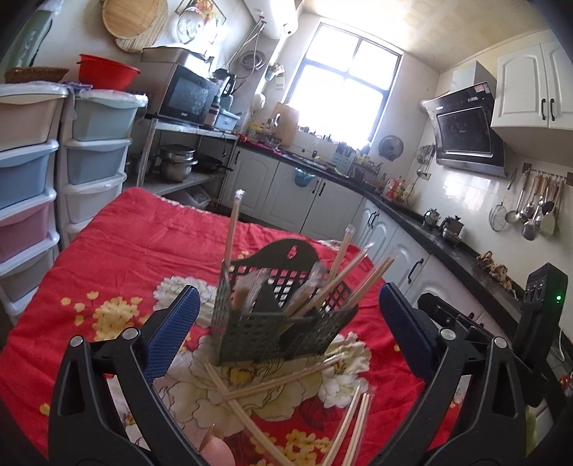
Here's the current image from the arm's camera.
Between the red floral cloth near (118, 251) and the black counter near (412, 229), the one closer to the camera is the red floral cloth.
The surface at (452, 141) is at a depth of 1295 mm.
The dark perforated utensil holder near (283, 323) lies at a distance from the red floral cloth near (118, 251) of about 324 mm.
